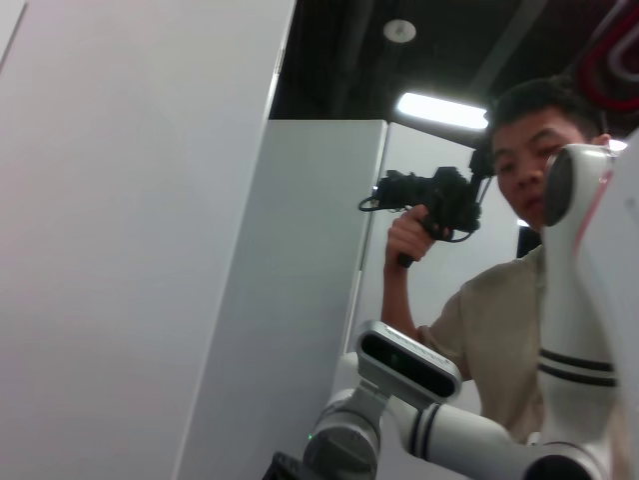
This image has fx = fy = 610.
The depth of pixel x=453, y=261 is 159.3 cm.
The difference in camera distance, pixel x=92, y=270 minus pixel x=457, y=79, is -390.9 cm.
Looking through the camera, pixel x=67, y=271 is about 87.5 cm away.
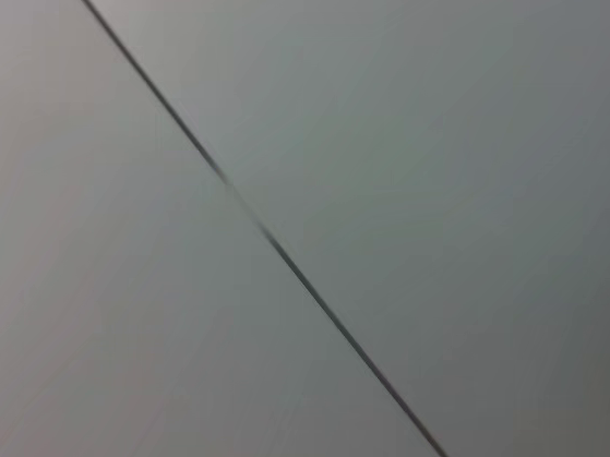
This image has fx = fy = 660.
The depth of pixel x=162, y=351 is 48.1 cm.
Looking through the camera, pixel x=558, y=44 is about 58.4 cm away.
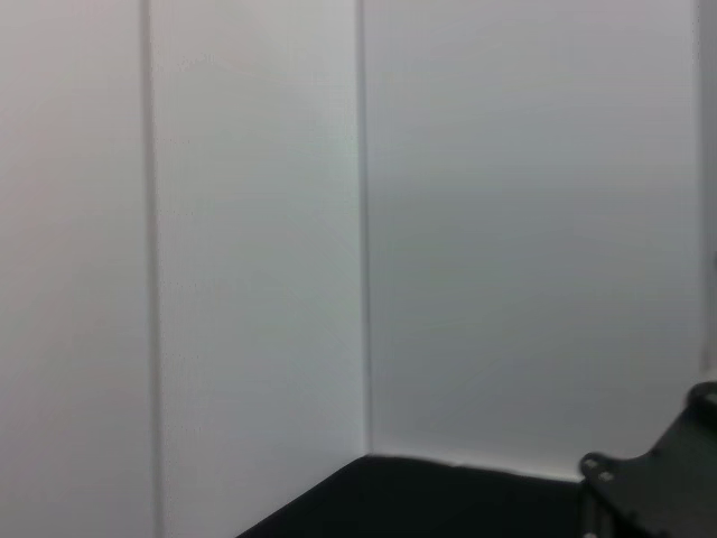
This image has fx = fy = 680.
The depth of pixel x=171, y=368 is 54.4 cm.
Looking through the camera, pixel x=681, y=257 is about 79.0 cm away.
